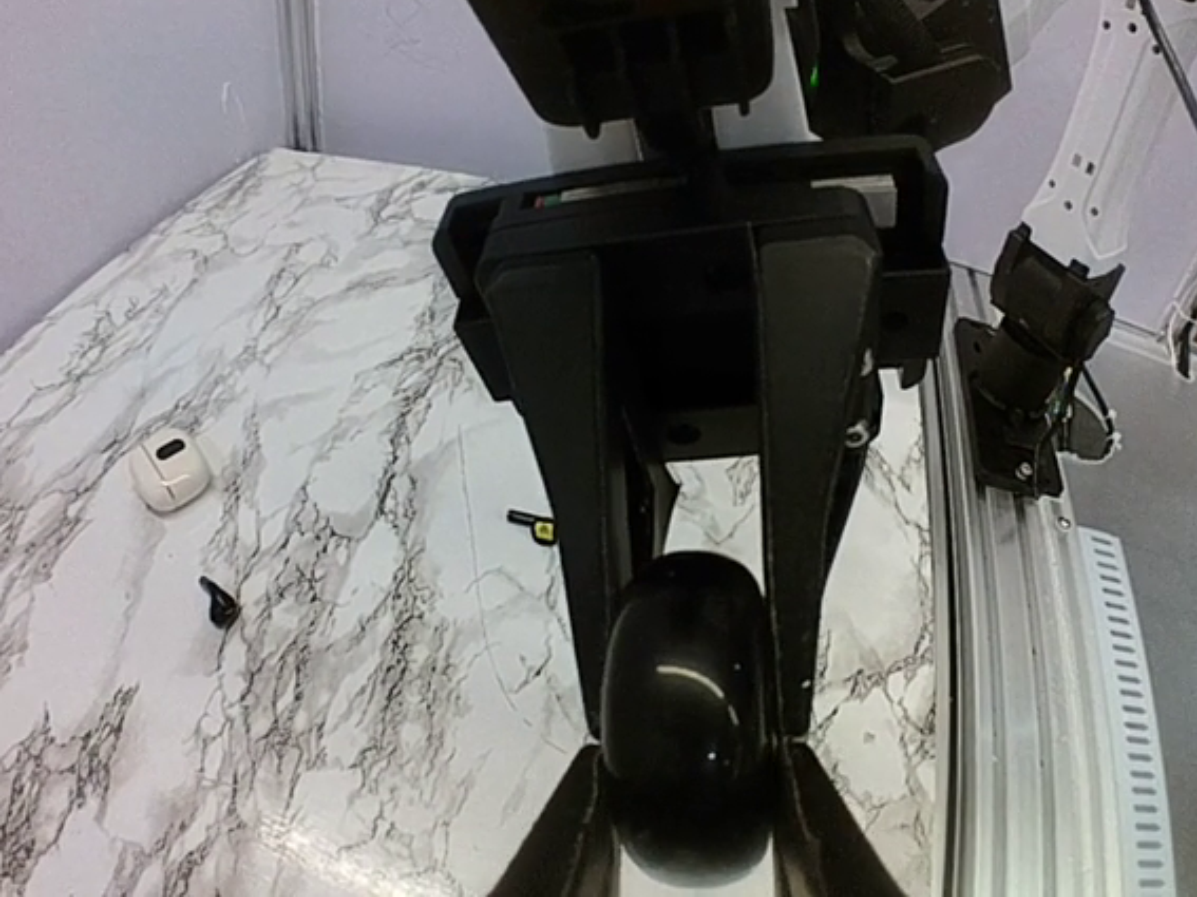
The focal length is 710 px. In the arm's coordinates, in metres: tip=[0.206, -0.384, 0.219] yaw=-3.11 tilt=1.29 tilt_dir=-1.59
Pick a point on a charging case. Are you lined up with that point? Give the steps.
Charging case: at (680, 697)
Spot straight below the gripper: (695, 775)
Error right in the image ≈ -0.006 m
Error up in the image ≈ 0.001 m
Image right, in the arm's axes = (cos(yaw), sin(yaw)) = (cos(-3.11), sin(-3.11)) = (-1.000, -0.032)
Image up, in the arm's axes = (-sin(yaw), cos(yaw)) = (0.032, -1.000)
Move = error right × image right + error up × image up = -0.006 × (-1.000, -0.032) + 0.001 × (0.032, -1.000) = (0.006, -0.001) m
New position = tip + move = (0.206, -0.384) + (0.006, -0.001) = (0.212, -0.385) m
Distance to move = √(0.006² + (-0.001)²) = 0.006 m
Lined up (within 0.02 m)? 0.006 < 0.02, so yes
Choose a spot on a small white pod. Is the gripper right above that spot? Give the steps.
Small white pod: at (169, 471)
Spot straight below the gripper: (695, 775)
Error right in the image ≈ -0.266 m
Error up in the image ≈ 0.187 m
Image right, in the arm's axes = (cos(yaw), sin(yaw)) = (cos(-3.11), sin(-3.11)) = (-1.000, -0.032)
Image up, in the arm's axes = (-sin(yaw), cos(yaw)) = (0.032, -1.000)
Move = error right × image right + error up × image up = -0.266 × (-1.000, -0.032) + 0.187 × (0.032, -1.000) = (0.272, -0.178) m
New position = tip + move = (0.206, -0.384) + (0.272, -0.178) = (0.478, -0.562) m
Distance to move = √(0.272² + (-0.178)²) = 0.325 m
Lined up (within 0.02 m)? 0.325 ≥ 0.02, so no
